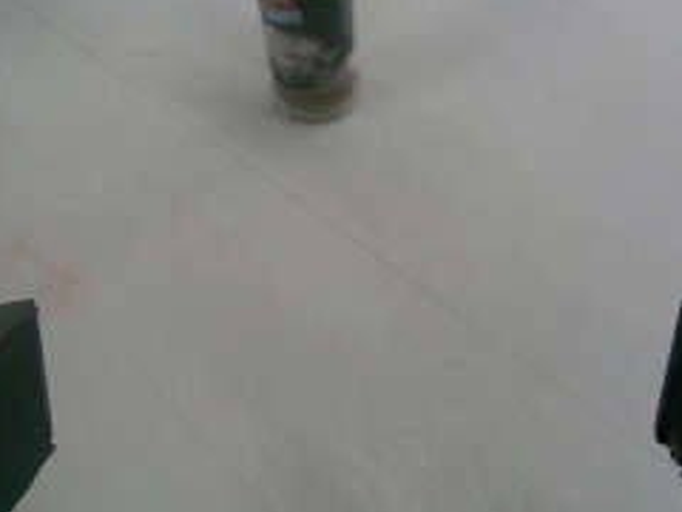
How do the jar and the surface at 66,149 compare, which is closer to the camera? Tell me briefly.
Looks like the jar.
